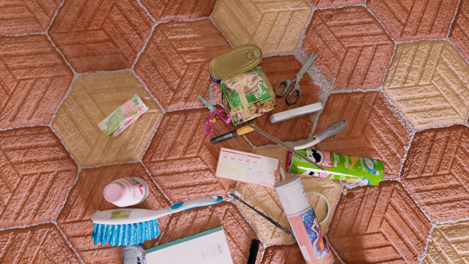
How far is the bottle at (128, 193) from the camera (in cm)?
75.7
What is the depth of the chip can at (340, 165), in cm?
85.4
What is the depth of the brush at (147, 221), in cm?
80.2
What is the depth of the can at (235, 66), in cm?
89.2
